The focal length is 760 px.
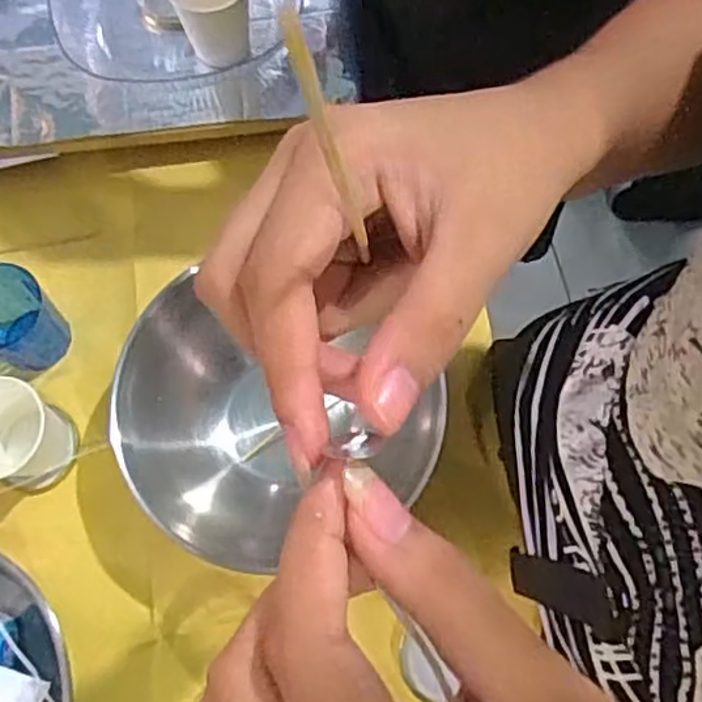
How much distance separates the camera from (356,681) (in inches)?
5.83

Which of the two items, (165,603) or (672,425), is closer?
(672,425)

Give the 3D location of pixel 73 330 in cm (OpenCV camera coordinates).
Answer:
(-24.5, -2.1, 67.1)

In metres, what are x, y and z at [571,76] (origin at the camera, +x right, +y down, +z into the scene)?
(0.079, -0.099, 0.268)

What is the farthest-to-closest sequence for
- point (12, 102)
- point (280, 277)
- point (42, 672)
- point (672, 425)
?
1. point (12, 102)
2. point (42, 672)
3. point (672, 425)
4. point (280, 277)

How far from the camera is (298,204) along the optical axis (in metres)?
0.178

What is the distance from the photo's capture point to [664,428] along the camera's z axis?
29.0cm

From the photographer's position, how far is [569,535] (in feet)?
1.337

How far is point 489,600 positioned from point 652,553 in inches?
7.14

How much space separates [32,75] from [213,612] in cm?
50.3

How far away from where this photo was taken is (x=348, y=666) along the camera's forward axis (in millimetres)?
150

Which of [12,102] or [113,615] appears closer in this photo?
[113,615]

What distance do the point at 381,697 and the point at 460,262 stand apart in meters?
0.095

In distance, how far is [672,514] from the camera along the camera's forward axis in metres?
0.305

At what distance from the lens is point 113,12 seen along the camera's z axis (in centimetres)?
71.8

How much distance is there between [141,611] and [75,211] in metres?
0.356

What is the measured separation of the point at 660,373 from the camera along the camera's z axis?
28.5 cm

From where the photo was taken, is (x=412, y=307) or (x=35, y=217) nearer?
(x=412, y=307)

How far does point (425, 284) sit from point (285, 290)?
0.033 metres

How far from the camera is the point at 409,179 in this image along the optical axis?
0.611 feet

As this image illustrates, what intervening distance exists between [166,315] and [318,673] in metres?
0.386

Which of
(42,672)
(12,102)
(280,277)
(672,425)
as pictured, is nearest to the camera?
(280,277)

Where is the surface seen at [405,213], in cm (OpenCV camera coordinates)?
(1.4, -3.5, 19.0)
